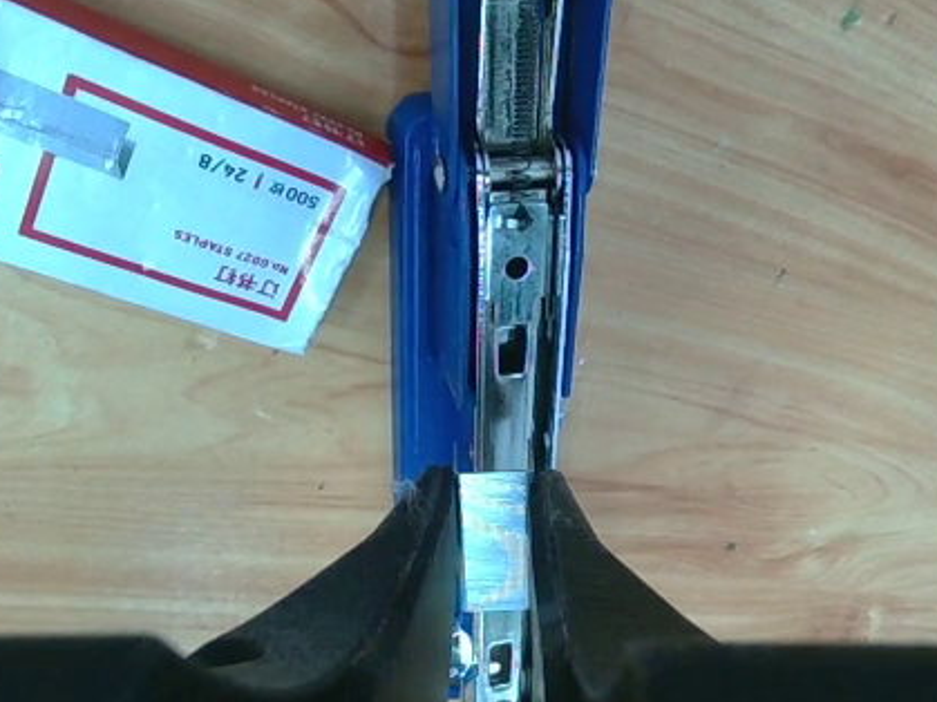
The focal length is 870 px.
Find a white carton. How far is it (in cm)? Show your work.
Position in the image: (124, 182)
Edge pixels: (72, 282), (166, 45)
Size in pixels = sqrt((166 - 72)^2 + (282 - 45)^2) = 255 px
True size: about 4.0 cm
Distance = focal length * true size / size in pixels = 870 * 4.0 / 255 = 13.6 cm
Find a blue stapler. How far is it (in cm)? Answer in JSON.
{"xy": [517, 48], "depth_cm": 12.4}
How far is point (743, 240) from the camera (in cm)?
18.5
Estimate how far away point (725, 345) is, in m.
0.200
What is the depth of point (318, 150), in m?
0.137
